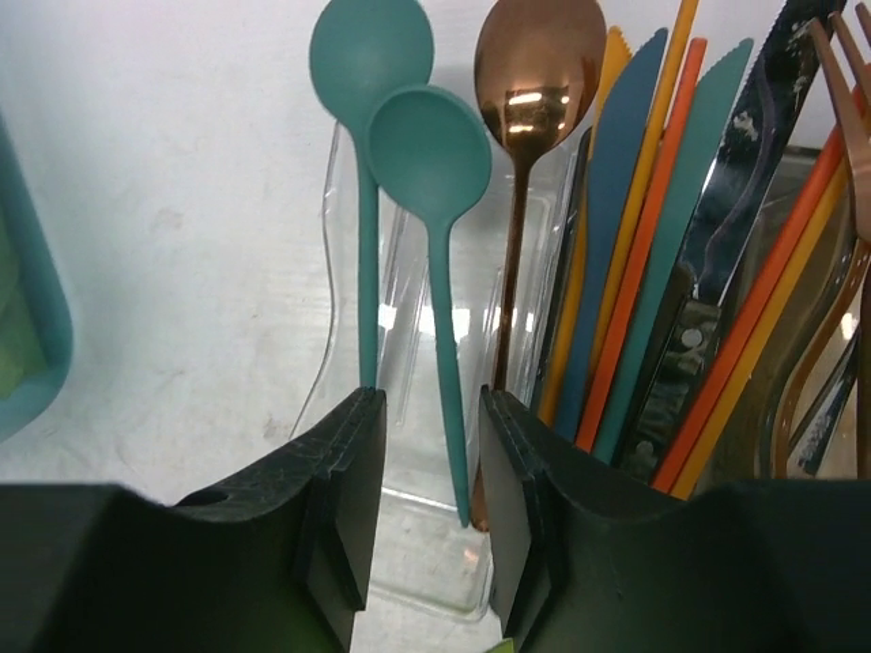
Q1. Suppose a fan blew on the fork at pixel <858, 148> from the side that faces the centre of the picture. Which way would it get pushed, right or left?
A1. right

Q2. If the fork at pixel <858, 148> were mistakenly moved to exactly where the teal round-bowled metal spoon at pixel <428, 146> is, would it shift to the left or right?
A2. left

